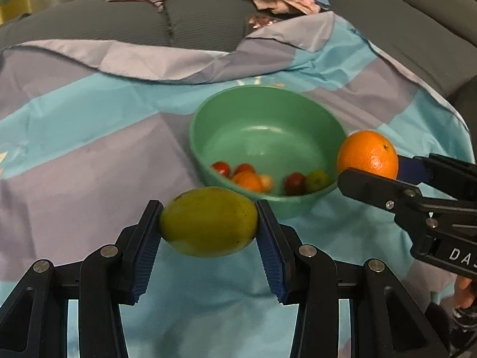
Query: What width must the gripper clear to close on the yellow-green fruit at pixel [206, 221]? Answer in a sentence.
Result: The real width of the yellow-green fruit at pixel [206, 221] is roughly 1.7 inches.
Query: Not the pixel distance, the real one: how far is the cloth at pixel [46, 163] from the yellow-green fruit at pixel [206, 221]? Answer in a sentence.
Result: The distance of the cloth at pixel [46, 163] from the yellow-green fruit at pixel [206, 221] is about 12.2 inches.
